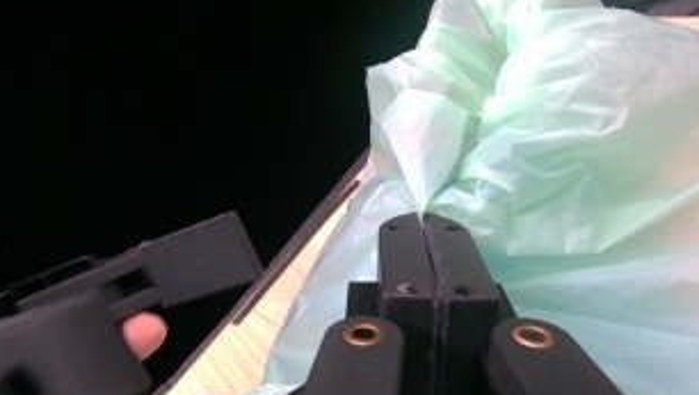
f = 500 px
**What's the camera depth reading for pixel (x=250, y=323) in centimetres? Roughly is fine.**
42 centimeters

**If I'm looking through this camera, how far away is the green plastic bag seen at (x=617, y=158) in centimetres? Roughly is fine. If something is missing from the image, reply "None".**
12 centimeters

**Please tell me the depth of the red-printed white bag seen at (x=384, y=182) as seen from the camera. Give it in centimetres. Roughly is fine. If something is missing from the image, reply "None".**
None

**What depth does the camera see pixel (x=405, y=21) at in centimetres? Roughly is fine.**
119 centimeters

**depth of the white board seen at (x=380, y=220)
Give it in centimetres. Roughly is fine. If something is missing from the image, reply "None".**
None

